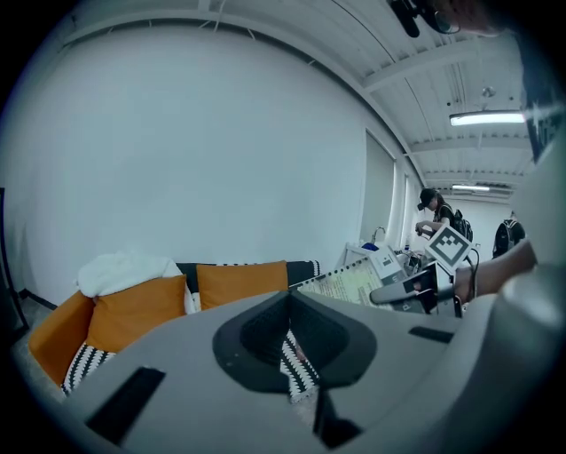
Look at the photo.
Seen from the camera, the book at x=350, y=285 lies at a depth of 24.3 cm.
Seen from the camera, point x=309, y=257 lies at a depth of 110.7 cm.
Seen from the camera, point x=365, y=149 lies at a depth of 140.2 cm.
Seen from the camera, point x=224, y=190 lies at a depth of 75.3 cm.
